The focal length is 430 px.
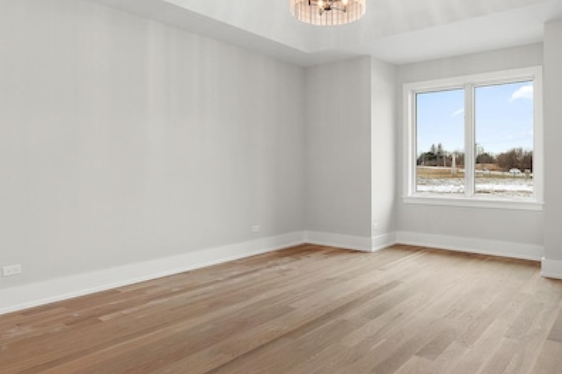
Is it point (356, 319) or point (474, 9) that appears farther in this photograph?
point (474, 9)

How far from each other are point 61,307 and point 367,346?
2.74 metres

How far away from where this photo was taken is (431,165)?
6262mm

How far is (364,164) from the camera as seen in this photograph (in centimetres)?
608

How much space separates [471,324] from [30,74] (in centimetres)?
428

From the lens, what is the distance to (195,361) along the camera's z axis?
2817mm

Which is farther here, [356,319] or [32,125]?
[32,125]

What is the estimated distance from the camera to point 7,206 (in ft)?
13.2

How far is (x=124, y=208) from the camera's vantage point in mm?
4768

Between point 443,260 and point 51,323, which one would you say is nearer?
point 51,323

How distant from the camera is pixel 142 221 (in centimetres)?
492

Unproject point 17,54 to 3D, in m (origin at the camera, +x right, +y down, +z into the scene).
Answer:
(-2.23, -1.15, 4.02)

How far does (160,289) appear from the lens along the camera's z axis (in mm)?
4525

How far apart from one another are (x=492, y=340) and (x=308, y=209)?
4.20 meters

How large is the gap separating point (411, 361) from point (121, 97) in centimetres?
380

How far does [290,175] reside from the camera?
21.7 feet

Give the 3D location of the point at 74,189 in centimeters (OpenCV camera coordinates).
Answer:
(-192, 2, 440)

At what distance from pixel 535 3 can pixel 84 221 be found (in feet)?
16.0

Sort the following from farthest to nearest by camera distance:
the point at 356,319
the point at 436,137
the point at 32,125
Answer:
1. the point at 436,137
2. the point at 32,125
3. the point at 356,319

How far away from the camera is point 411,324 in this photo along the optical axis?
10.5 feet

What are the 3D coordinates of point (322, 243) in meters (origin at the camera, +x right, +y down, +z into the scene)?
(0.67, 0.87, 6.62)

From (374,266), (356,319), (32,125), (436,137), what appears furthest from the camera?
(436,137)

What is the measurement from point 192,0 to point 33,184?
2305mm
